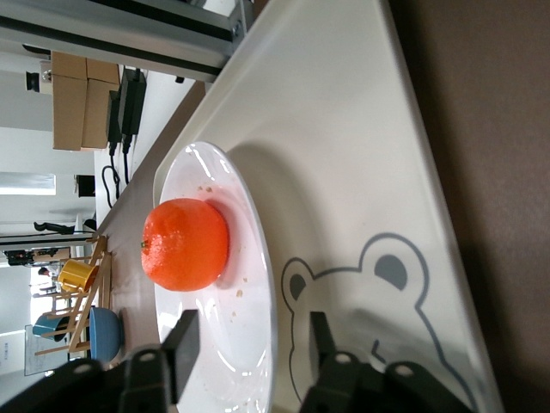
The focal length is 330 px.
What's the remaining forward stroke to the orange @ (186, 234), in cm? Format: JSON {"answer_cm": 8.4}
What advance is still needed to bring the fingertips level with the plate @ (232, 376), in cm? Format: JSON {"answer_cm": 9.4}
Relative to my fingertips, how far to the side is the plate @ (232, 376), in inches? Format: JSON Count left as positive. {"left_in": 1.0}
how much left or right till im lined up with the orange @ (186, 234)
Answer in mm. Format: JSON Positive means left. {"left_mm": 55}
